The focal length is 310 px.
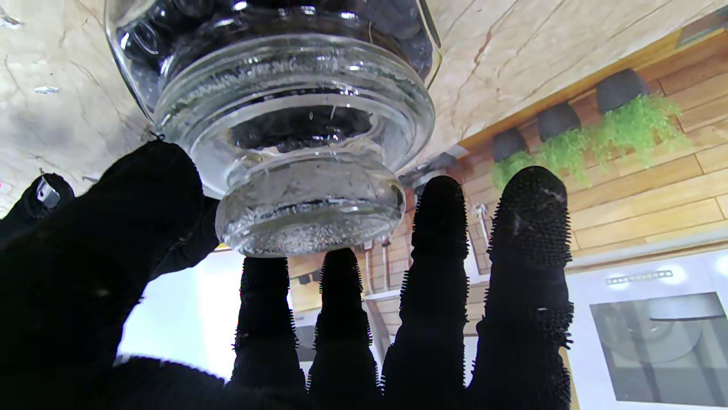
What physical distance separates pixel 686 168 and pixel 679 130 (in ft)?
0.164

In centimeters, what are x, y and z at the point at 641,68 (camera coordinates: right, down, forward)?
(38.9, -19.9, 41.4)

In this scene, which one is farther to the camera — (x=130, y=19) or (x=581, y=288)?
(x=581, y=288)

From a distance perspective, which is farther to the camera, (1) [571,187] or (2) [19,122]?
(1) [571,187]

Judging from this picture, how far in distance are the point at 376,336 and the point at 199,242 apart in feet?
2.091

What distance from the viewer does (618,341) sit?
0.402 m

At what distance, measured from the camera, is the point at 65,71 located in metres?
0.233

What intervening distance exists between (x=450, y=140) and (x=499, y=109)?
81 mm

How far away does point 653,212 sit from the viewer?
38.7cm

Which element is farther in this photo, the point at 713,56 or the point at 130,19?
the point at 713,56

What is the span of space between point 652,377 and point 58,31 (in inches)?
26.33

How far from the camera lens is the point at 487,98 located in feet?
1.214

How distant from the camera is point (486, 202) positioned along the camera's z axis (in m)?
0.567

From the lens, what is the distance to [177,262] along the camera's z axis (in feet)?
0.750

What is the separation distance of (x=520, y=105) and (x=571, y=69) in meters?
0.067

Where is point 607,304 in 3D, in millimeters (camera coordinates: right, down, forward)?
(341, 120, 416)

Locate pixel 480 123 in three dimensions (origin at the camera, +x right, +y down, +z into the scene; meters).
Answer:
(0.174, -0.127, 0.427)

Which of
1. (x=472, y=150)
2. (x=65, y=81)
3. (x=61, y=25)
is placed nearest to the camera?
(x=61, y=25)

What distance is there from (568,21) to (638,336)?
38.3 cm

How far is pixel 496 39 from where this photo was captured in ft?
0.915

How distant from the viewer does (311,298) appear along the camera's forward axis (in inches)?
42.36

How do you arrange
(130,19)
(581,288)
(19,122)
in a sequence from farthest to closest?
(581,288) > (19,122) > (130,19)

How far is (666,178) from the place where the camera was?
0.381 metres
